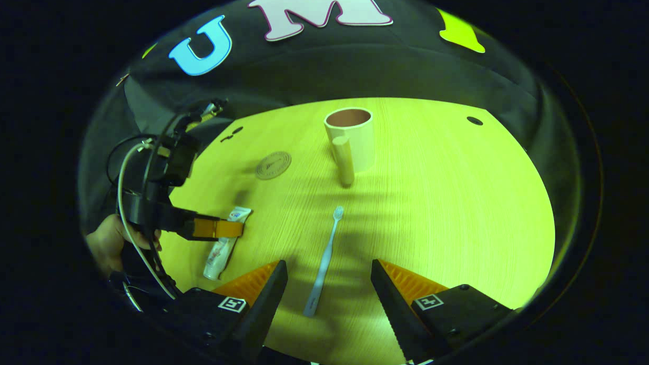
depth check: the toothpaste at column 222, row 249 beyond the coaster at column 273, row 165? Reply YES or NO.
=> NO
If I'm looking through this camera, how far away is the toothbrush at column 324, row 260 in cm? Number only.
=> 20.1
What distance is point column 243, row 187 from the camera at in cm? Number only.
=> 34.7
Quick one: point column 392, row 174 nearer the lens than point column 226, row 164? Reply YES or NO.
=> YES
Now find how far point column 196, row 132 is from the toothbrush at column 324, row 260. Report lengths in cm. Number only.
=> 93.4
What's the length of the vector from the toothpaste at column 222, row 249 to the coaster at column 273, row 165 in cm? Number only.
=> 22.9
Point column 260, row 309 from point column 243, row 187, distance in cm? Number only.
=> 32.5
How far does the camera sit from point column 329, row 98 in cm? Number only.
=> 55.1
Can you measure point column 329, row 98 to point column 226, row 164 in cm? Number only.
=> 43.5
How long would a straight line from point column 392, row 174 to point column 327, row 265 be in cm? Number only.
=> 19.1
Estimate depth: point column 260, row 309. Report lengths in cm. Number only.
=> 6.4
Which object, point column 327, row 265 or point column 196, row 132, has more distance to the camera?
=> point column 196, row 132
